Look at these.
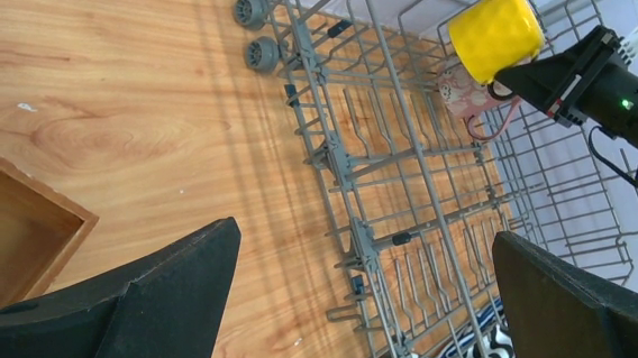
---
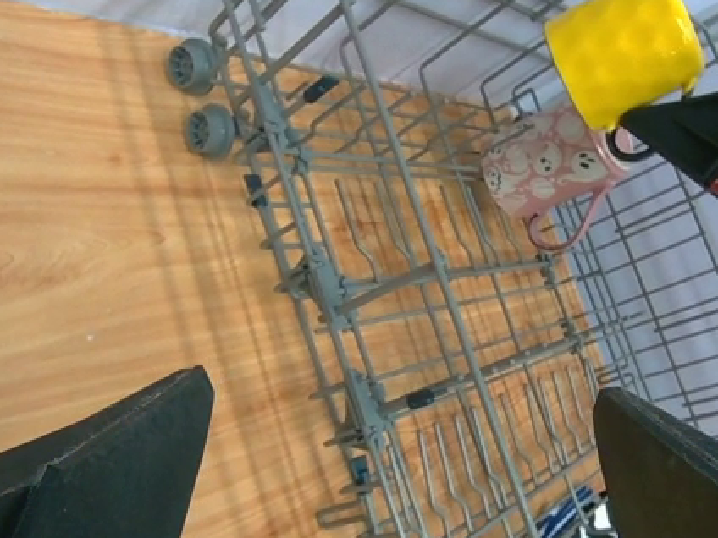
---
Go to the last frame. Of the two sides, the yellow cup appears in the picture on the right.
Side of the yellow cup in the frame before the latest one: right.
